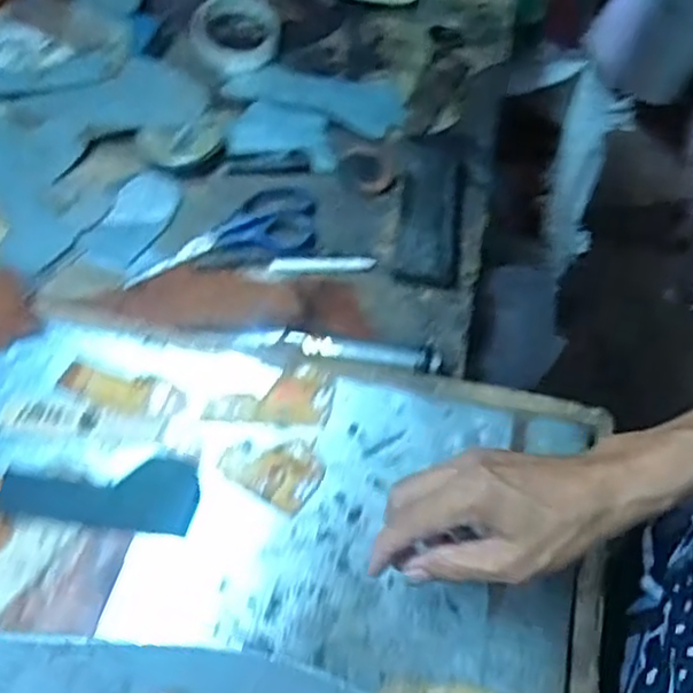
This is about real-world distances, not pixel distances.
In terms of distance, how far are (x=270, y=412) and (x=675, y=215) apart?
65.33 inches

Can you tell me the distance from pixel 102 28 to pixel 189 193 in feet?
0.788

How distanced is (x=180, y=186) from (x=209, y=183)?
0.087 ft

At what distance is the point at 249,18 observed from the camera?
32.86 inches

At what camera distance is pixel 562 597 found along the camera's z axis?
0.495m

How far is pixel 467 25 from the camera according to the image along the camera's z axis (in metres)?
0.867

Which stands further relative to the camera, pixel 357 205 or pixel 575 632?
pixel 357 205

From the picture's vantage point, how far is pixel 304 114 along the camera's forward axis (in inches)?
30.07

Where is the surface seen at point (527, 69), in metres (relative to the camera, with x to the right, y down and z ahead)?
(0.238, -0.365, 1.011)

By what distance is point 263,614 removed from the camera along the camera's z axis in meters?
0.495

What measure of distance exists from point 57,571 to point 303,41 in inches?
25.01

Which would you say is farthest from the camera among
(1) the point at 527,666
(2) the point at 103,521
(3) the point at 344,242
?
(3) the point at 344,242

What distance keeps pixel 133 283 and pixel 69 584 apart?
0.253 meters

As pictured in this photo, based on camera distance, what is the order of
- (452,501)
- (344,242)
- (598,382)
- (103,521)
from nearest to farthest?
(452,501), (103,521), (344,242), (598,382)

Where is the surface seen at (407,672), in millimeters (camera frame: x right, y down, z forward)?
(37, 198, 474)

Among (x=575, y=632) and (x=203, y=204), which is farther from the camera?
(x=203, y=204)

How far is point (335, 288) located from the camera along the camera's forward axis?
659 millimetres

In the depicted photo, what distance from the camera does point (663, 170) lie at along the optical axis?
1.914m

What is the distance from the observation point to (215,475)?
542 mm

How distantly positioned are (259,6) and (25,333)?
1.481 ft

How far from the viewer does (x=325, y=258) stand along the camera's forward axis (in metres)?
0.664

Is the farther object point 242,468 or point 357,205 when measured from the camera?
point 357,205

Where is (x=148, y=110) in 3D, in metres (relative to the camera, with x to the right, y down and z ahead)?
(-0.184, -0.220, 0.725)
